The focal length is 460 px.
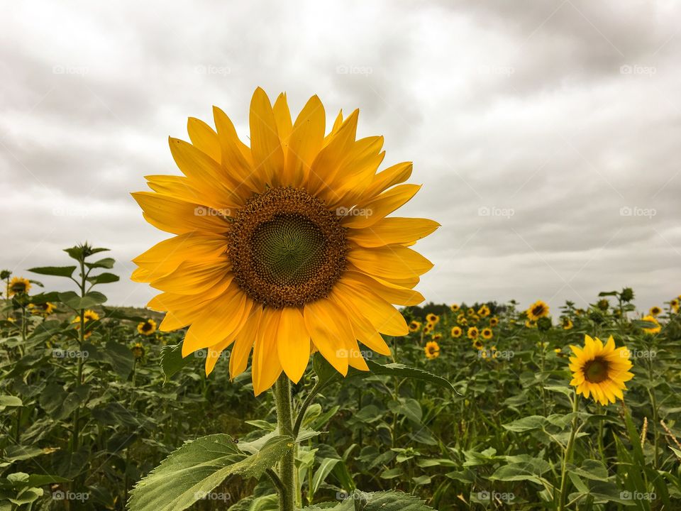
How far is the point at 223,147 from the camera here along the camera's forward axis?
1669 mm

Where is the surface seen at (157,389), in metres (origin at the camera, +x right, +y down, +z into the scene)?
(-1.76, 1.29, 4.42)

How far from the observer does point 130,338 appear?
7133 mm

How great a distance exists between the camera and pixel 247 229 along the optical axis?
5.97 ft

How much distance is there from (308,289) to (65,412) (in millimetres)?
2304

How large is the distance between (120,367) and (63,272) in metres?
0.99

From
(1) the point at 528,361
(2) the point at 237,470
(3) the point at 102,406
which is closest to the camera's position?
(2) the point at 237,470

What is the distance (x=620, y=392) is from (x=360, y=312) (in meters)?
3.06

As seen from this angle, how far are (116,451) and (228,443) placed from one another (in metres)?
2.30

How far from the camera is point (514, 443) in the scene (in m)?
4.17

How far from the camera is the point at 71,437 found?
371 cm

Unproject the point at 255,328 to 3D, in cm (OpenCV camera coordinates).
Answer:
(-33, 28, 177)

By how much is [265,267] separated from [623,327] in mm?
6444

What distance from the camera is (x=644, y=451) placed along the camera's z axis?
13.1 ft

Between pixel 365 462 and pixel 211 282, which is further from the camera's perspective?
pixel 365 462

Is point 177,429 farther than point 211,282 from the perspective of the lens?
Yes

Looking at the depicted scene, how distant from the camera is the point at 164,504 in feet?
4.41

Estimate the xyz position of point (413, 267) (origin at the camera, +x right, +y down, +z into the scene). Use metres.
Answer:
(0.28, 0.05, 1.73)

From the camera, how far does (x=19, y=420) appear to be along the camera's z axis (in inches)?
136

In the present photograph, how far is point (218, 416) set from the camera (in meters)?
5.91

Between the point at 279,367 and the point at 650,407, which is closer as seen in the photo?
the point at 279,367

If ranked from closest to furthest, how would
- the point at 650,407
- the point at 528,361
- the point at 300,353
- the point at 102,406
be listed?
the point at 300,353 → the point at 102,406 → the point at 650,407 → the point at 528,361

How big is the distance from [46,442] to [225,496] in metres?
2.46
